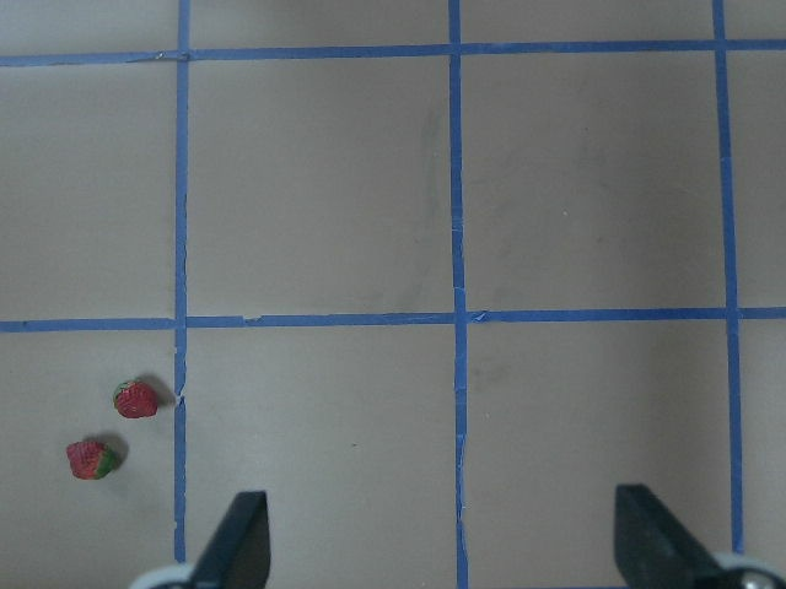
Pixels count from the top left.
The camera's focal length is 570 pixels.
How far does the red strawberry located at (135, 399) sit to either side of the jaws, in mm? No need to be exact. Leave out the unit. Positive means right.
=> -227
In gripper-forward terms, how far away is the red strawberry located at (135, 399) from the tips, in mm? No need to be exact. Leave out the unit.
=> 299
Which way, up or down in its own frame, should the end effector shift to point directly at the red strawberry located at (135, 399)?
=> down
